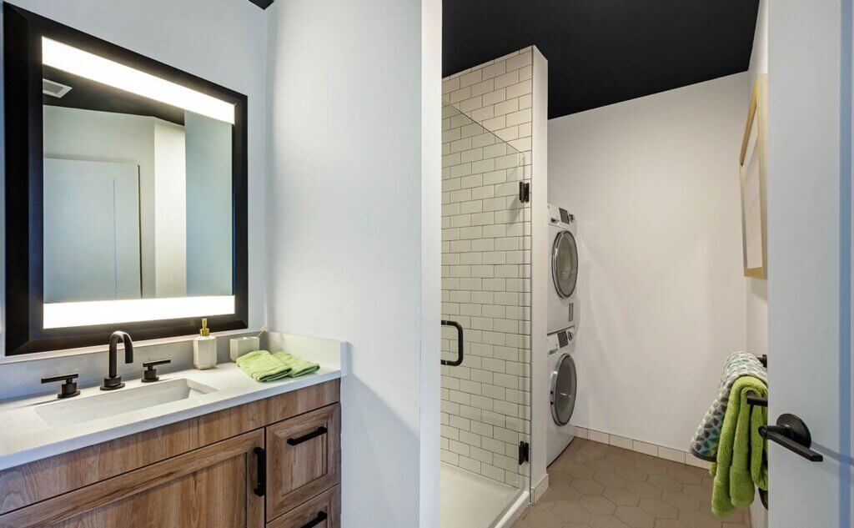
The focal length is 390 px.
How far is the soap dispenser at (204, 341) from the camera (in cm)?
158.8
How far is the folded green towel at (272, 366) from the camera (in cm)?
147.5
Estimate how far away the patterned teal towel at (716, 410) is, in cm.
122.9
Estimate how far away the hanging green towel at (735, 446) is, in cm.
109.0
